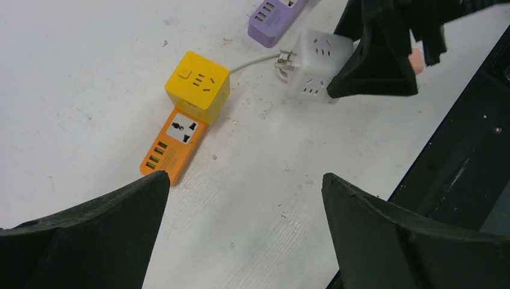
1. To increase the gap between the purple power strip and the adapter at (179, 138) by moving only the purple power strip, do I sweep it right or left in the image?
Right.
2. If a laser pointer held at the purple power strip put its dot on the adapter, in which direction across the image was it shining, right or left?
Left.
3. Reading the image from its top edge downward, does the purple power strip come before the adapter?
Yes.
